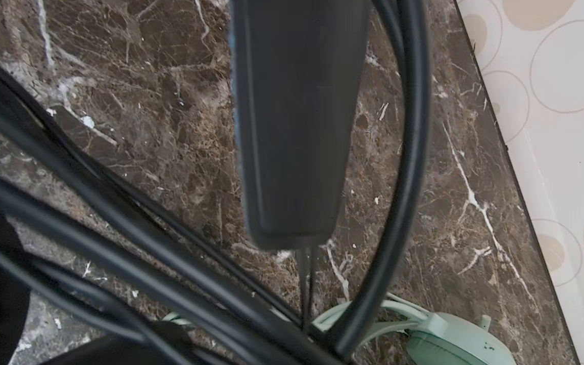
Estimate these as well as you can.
the point at [190, 44] compared to the point at [87, 228], nearer: point at [87, 228]
the point at [75, 61] compared to the point at [63, 334], nearer: point at [63, 334]
the point at [381, 169] to the point at [87, 228] straight line (mm): 342
the point at [228, 169] depth value (mm): 330
viewer distance to the point at [381, 169] (mm): 383
